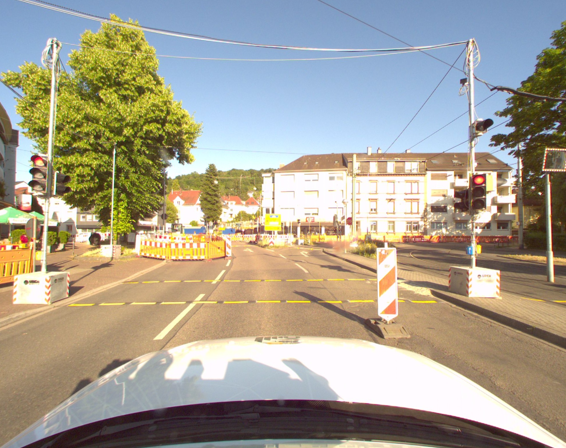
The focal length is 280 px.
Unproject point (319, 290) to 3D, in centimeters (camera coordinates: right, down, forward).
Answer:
(93, 169, 717)

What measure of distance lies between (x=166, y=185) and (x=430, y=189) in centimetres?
4172

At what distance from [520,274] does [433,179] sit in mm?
41233

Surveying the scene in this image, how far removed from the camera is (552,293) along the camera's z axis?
771cm

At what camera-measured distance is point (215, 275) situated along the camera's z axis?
32.6ft

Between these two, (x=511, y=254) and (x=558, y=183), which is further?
(x=558, y=183)

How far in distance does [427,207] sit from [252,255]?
39043 mm

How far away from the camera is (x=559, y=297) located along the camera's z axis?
7227mm

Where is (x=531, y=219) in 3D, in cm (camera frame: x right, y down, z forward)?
(4770, -74, 5522)

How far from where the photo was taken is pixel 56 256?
15.8 metres

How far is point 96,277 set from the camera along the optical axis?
31.0 ft

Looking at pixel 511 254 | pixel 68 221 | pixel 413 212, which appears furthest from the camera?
pixel 68 221

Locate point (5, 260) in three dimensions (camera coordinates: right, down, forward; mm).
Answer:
(-7583, 988, 7306)

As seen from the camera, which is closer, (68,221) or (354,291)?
(354,291)

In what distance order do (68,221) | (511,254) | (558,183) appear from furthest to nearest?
(68,221) > (558,183) > (511,254)

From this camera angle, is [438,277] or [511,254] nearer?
[438,277]

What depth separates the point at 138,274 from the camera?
10.6 meters

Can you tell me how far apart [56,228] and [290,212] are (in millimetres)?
33801

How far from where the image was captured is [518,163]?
15.2m

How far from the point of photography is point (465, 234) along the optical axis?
47.4 metres

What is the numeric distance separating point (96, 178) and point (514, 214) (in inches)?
2247

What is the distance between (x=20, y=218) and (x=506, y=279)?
80.5ft

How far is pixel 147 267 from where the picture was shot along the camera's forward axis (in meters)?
12.5
